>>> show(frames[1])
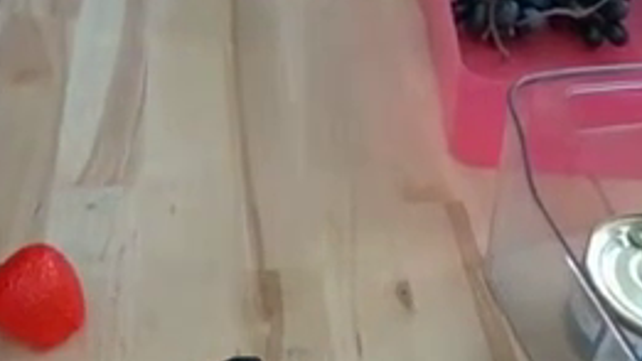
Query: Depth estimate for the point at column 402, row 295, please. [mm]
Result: About 405 mm
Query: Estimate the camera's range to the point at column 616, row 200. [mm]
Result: About 475 mm
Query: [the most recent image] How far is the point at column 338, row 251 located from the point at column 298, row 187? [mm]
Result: About 53 mm
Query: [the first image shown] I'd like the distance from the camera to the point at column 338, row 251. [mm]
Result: About 425 mm
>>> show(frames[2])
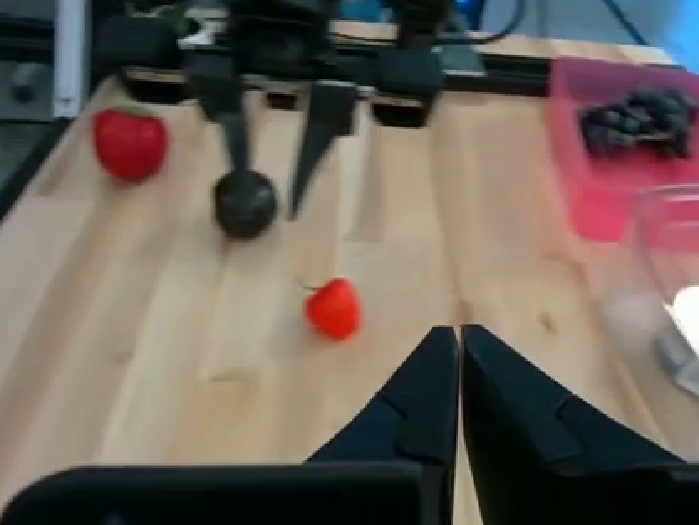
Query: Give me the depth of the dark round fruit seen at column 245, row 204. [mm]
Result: About 452 mm
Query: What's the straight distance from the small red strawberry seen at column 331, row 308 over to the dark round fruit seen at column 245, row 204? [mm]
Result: About 122 mm
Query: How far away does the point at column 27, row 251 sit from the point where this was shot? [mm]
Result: About 463 mm
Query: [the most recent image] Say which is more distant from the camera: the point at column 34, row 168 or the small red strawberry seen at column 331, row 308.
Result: The point at column 34, row 168
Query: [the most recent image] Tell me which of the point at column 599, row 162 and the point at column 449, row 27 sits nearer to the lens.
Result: The point at column 599, row 162
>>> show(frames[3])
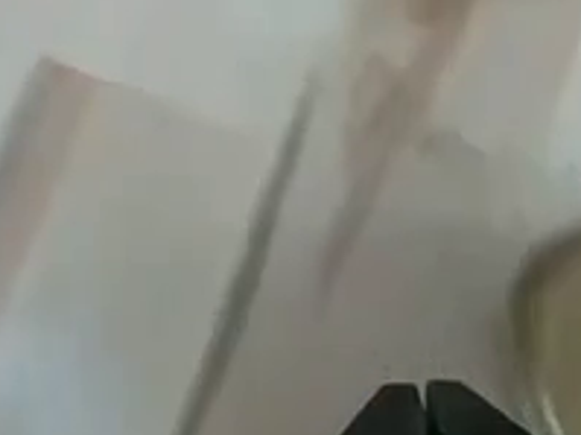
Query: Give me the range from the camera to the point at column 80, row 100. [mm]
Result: About 162 mm
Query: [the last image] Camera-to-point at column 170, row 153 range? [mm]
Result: About 161 mm
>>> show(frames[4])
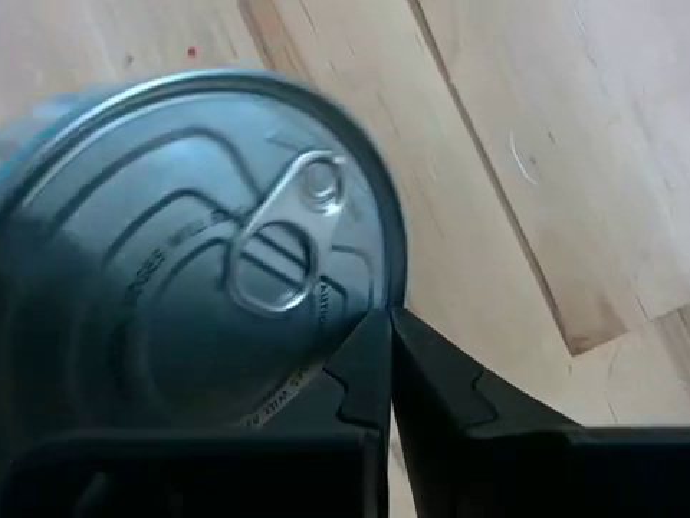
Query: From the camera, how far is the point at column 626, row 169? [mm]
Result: About 128 mm
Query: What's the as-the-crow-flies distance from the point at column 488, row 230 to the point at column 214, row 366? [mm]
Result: About 84 mm
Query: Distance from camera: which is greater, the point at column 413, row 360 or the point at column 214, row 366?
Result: The point at column 214, row 366
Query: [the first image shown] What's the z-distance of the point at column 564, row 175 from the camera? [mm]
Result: About 488 mm
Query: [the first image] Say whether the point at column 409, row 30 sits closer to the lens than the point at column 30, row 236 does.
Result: No
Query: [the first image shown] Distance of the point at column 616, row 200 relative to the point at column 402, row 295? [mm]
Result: About 164 mm
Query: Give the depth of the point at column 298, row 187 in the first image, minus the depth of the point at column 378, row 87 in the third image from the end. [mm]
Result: 153 mm
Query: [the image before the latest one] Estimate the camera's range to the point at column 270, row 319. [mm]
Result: About 156 mm
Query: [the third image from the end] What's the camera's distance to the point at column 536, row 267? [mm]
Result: About 461 mm
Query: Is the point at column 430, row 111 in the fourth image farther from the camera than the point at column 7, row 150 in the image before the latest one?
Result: No
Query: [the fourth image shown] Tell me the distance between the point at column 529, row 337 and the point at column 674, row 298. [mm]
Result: About 42 mm
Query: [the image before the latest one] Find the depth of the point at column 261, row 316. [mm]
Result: About 156 mm
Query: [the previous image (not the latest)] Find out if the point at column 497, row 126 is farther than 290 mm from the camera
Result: No
